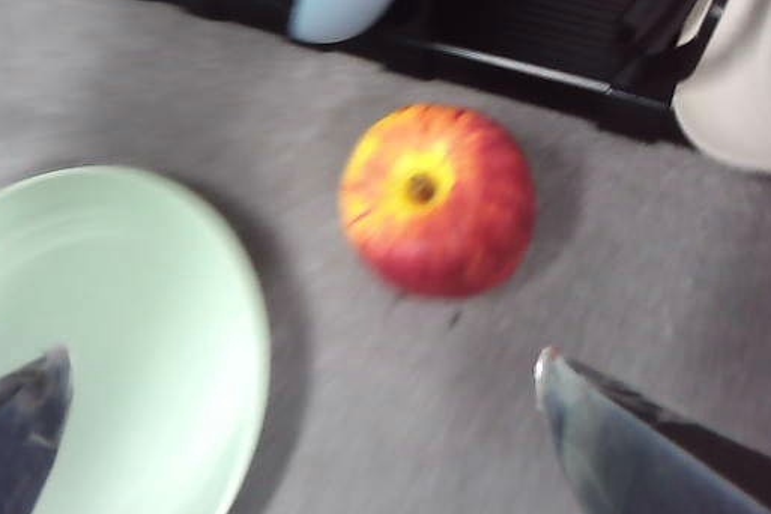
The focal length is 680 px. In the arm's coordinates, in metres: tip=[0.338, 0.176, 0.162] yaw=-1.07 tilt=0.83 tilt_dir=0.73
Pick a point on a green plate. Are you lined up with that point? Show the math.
Green plate: at (107, 262)
Going straight down, the gripper lands at: (398, 459)
Offset right in the image: about -0.137 m
Offset up in the image: about 0.095 m
Image right, in the arm's axes = (cos(yaw), sin(yaw)) = (cos(-1.07), sin(-1.07)) = (0.480, -0.877)
Image up, in the arm's axes = (-sin(yaw), cos(yaw)) = (0.877, 0.480)
Move = offset right * image right + offset up * image up = -0.137 * (0.480, -0.877) + 0.095 * (0.877, 0.480) = (0.018, 0.166) m
Goal = tip + move = (0.338, 0.176) + (0.018, 0.166) = (0.356, 0.342) m
Length of the move = sqrt(0.018^2 + 0.166^2) = 0.167 m
Lined up (within 0.02 m)? 0.167 >= 0.02, so no
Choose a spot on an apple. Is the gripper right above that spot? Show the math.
Apple: at (438, 194)
Going straight down, the gripper lands at: (398, 459)
Offset right in the image: about 0.025 m
Offset up in the image: about 0.079 m
Image right, in the arm's axes = (cos(yaw), sin(yaw)) = (cos(-1.07), sin(-1.07)) = (0.480, -0.877)
Image up, in the arm's axes = (-sin(yaw), cos(yaw)) = (0.877, 0.480)
Move = offset right * image right + offset up * image up = 0.025 * (0.480, -0.877) + 0.079 * (0.877, 0.480) = (0.081, 0.016) m
Goal = tip + move = (0.338, 0.176) + (0.081, 0.016) = (0.419, 0.192) m
Length of the move = sqrt(0.081^2 + 0.016^2) = 0.083 m
Lined up (within 0.02 m)? 0.083 >= 0.02, so no
